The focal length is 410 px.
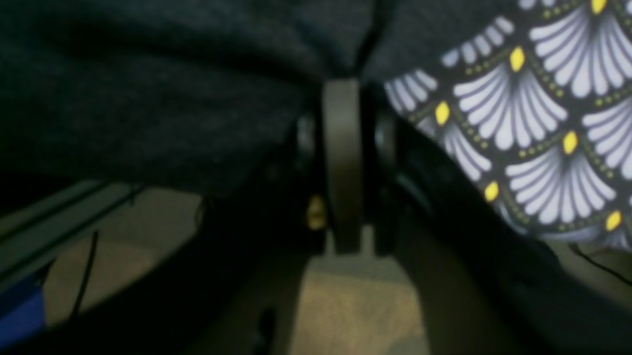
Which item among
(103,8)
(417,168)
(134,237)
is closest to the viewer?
(417,168)

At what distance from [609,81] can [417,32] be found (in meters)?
0.058

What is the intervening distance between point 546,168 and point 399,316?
38.70 inches

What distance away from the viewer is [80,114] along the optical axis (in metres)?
0.115

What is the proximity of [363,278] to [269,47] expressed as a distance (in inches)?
37.69

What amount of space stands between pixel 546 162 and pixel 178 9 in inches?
4.32

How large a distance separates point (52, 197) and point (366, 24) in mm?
360

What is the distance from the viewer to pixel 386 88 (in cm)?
11.3

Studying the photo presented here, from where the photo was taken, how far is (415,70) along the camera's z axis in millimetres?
112

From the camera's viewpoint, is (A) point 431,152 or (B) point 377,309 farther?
(B) point 377,309

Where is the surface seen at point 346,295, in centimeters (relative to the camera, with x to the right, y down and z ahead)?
(8.0, 28.8, 102.7)

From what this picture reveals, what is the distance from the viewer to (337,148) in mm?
91

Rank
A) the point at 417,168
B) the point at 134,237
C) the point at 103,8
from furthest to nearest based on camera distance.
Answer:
the point at 134,237, the point at 103,8, the point at 417,168

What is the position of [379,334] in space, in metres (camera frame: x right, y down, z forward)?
(0.164, 0.394, 1.047)

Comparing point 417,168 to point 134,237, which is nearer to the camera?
point 417,168

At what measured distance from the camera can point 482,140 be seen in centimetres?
11.5

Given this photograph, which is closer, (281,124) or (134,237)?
(281,124)

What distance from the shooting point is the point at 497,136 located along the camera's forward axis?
11.4cm

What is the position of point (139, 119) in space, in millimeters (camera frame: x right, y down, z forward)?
(-47, -16, 115)

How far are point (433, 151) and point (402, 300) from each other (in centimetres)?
99.6

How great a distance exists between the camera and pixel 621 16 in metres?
0.099

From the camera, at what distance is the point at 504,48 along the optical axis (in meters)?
0.107

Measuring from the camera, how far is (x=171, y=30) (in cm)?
10.3
